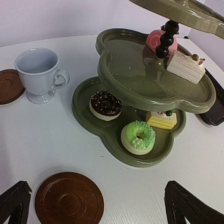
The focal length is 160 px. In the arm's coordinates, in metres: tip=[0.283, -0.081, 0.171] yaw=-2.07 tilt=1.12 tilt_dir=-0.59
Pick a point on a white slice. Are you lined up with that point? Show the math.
White slice: at (186, 67)
Where the gripper would land if lowered straight down: (79, 207)
Error right in the picture ≈ 0.154 m
Error up in the picture ≈ 0.190 m
Picture right, in the arm's axes = (cos(yaw), sin(yaw)) = (cos(-2.07), sin(-2.07)) = (-0.479, -0.878)
Picture up, in the arm's axes = (-sin(yaw), cos(yaw)) = (0.878, -0.479)
Move = error right × picture right + error up × picture up = 0.154 × (-0.479, -0.878) + 0.190 × (0.878, -0.479) = (0.093, -0.226) m
Goal = tip + move = (0.283, -0.081) + (0.093, -0.226) = (0.376, -0.307) m
Distance to move = √(0.093² + (-0.226)²) = 0.244 m
Lined up (within 0.02 m)? 0.244 ≥ 0.02, so no
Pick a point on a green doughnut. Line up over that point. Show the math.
Green doughnut: at (138, 137)
Where the gripper would land if lowered straight down: (79, 207)
Error right in the picture ≈ 0.107 m
Error up in the picture ≈ 0.131 m
Picture right, in the arm's axes = (cos(yaw), sin(yaw)) = (cos(-2.07), sin(-2.07)) = (-0.479, -0.878)
Picture up, in the arm's axes = (-sin(yaw), cos(yaw)) = (0.878, -0.479)
Move = error right × picture right + error up × picture up = 0.107 × (-0.479, -0.878) + 0.131 × (0.878, -0.479) = (0.064, -0.157) m
Goal = tip + move = (0.283, -0.081) + (0.064, -0.157) = (0.347, -0.238) m
Distance to move = √(0.064² + (-0.157)²) = 0.170 m
Lined up before the move (within 0.02 m)? 0.170 ≥ 0.02, so no
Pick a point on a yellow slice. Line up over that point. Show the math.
Yellow slice: at (162, 120)
Where the gripper would land if lowered straight down: (79, 207)
Error right in the picture ≈ 0.164 m
Error up in the picture ≈ 0.169 m
Picture right, in the arm's axes = (cos(yaw), sin(yaw)) = (cos(-2.07), sin(-2.07)) = (-0.479, -0.878)
Picture up, in the arm's axes = (-sin(yaw), cos(yaw)) = (0.878, -0.479)
Move = error right × picture right + error up × picture up = 0.164 × (-0.479, -0.878) + 0.169 × (0.878, -0.479) = (0.070, -0.225) m
Goal = tip + move = (0.283, -0.081) + (0.070, -0.225) = (0.353, -0.306) m
Distance to move = √(0.070² + (-0.225)²) = 0.236 m
Lined up before the move (within 0.02 m)? 0.236 ≥ 0.02, so no
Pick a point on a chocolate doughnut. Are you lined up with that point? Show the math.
Chocolate doughnut: at (105, 103)
Where the gripper would land if lowered straight down: (79, 207)
Error right in the picture ≈ 0.040 m
Error up in the picture ≈ 0.196 m
Picture right, in the arm's axes = (cos(yaw), sin(yaw)) = (cos(-2.07), sin(-2.07)) = (-0.479, -0.878)
Picture up, in the arm's axes = (-sin(yaw), cos(yaw)) = (0.878, -0.479)
Move = error right × picture right + error up × picture up = 0.040 × (-0.479, -0.878) + 0.196 × (0.878, -0.479) = (0.153, -0.129) m
Goal = tip + move = (0.283, -0.081) + (0.153, -0.129) = (0.436, -0.210) m
Distance to move = √(0.153² + (-0.129)²) = 0.200 m
Lined up (within 0.02 m)? 0.200 ≥ 0.02, so no
